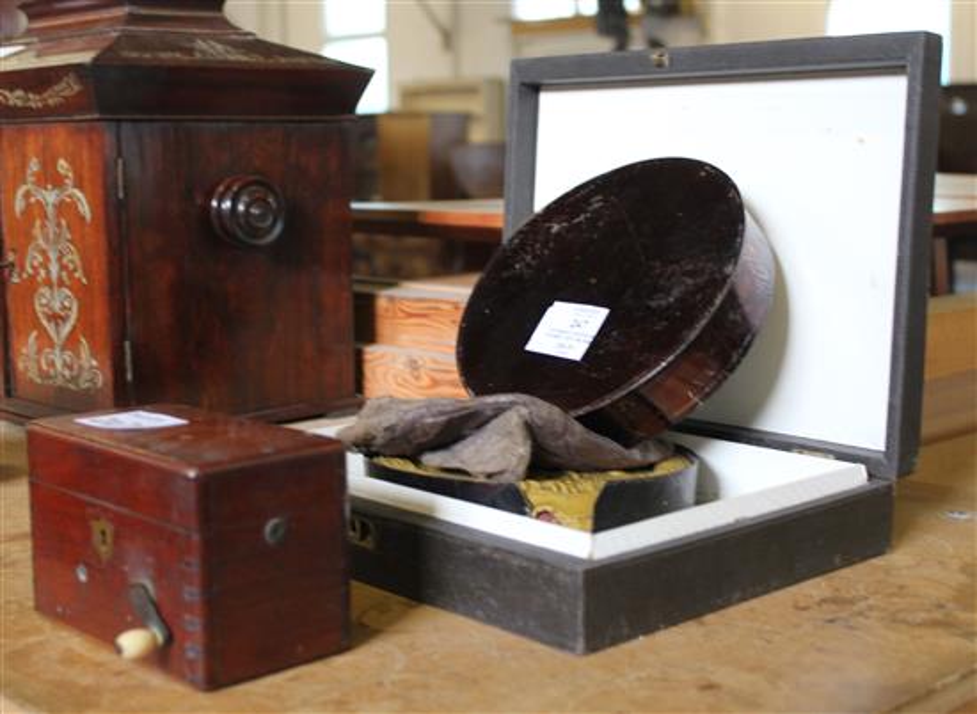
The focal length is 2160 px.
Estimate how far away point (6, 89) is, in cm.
164.8
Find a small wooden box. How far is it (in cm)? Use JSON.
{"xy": [194, 537], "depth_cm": 111.7}
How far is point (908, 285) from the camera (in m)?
1.379
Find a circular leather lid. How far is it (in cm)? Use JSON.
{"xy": [613, 269], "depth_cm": 146.2}
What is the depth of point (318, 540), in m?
1.160
